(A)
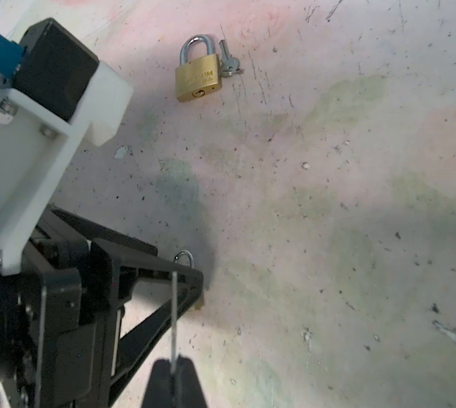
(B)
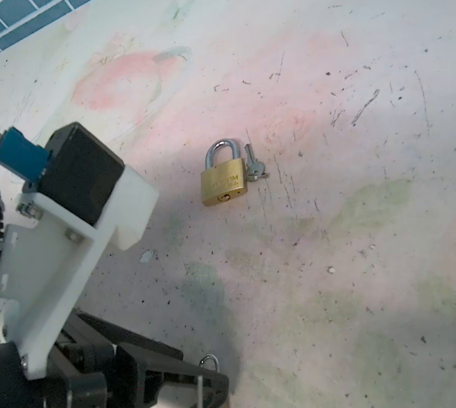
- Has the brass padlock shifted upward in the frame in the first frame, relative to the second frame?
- Yes
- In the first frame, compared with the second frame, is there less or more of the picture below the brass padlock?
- More
